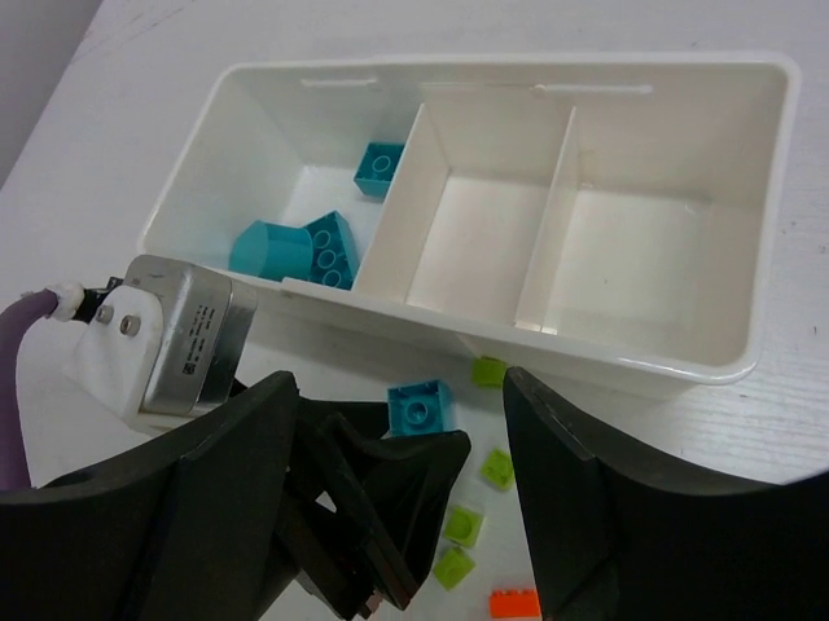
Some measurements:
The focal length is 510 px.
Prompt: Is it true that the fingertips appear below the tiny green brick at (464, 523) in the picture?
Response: No.

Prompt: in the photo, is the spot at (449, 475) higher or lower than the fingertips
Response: Lower.

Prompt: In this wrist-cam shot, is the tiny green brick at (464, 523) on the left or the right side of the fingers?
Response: Right.

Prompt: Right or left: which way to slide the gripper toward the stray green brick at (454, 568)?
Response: Right.

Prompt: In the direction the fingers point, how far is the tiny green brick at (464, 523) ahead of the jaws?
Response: 0.6 cm.

